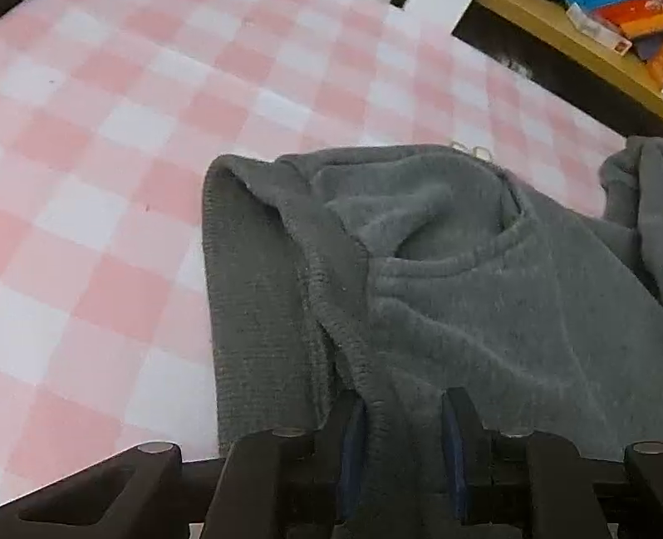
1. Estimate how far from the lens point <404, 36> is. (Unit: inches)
15.2 inches
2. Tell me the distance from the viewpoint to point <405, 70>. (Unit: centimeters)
35.7 centimeters
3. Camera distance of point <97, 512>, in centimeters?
8.1 centimeters
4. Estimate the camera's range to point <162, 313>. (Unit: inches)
7.4 inches
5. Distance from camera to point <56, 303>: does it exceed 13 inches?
no
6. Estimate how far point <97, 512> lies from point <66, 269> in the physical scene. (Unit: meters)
0.117 meters
